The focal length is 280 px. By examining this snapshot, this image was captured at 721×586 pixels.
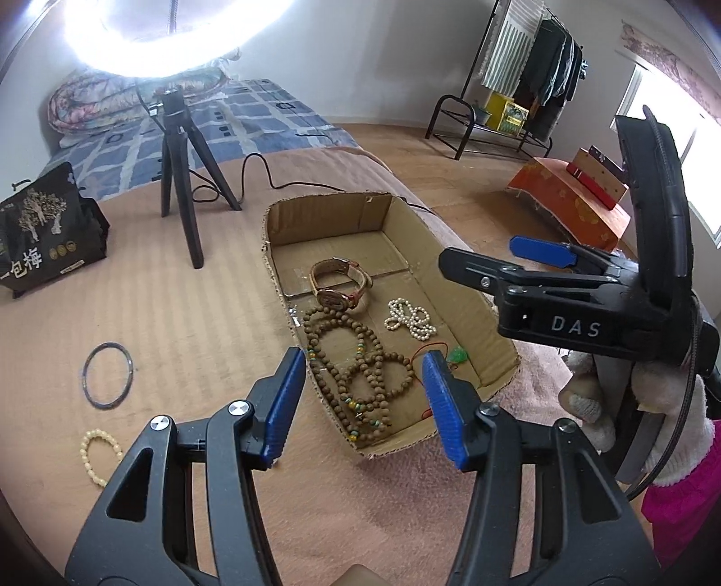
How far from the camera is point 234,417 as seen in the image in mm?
70

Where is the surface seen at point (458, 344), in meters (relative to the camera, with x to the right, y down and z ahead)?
(0.102, 0.063, 0.277)

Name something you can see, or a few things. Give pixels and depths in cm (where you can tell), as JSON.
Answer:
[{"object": "cream bead bracelet", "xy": [100, 455]}, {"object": "pinkish-brown blanket", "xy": [189, 324], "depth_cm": 23.5}, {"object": "wooden bead necklace", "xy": [356, 369]}, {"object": "dark metal bangle", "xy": [108, 376]}]

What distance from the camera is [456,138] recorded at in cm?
191.3

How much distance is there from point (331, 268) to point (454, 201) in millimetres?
1073

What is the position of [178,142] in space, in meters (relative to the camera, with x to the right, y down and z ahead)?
(-0.192, -0.149, 0.215)

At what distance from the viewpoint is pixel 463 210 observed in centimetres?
116.1

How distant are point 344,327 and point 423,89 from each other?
2.038 metres

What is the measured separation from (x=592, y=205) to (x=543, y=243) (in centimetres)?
143.4

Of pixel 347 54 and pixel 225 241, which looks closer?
pixel 225 241

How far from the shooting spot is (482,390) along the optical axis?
0.748ft

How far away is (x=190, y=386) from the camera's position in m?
0.199

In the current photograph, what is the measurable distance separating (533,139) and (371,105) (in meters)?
1.697

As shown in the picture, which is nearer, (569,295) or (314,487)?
(569,295)

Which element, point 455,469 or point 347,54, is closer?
point 455,469

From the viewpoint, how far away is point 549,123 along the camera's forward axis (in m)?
1.627

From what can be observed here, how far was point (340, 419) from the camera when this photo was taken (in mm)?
203

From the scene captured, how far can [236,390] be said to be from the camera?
0.687 feet
